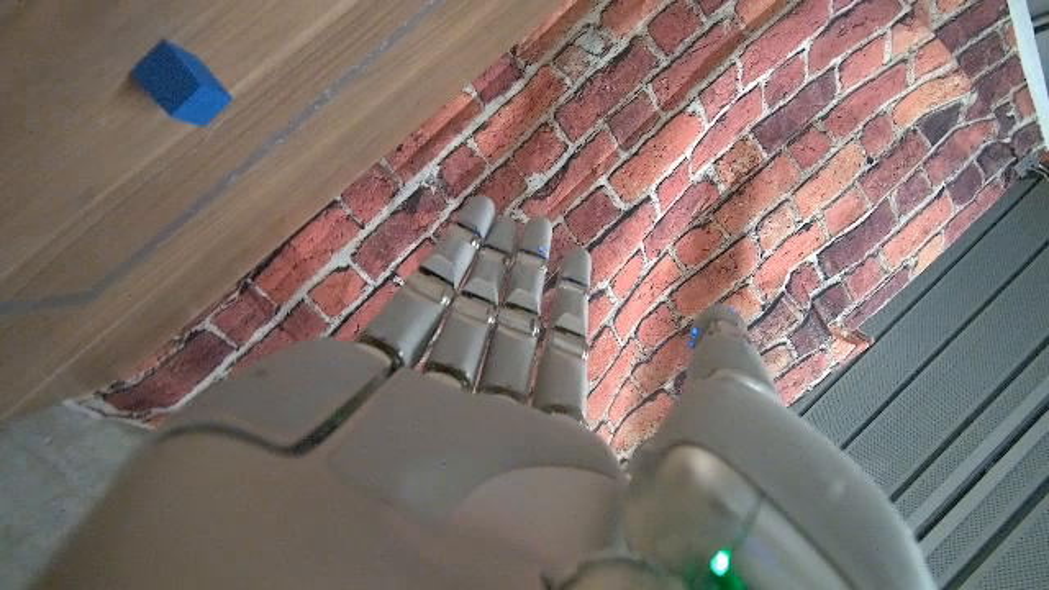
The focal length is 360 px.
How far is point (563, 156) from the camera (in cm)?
62.7
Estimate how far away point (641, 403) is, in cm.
77.5
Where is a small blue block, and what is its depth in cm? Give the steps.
Location: (181, 82)
Edges: (160, 108), (203, 62)
Span in the image = sqrt((203 - 160)**2 + (108 - 62)**2) = 63 px
True span ~ 3.3 cm
Depth = focal length * true span / span in the image = 360 * 3.3 / 63 = 18.9 cm
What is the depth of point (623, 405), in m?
0.77
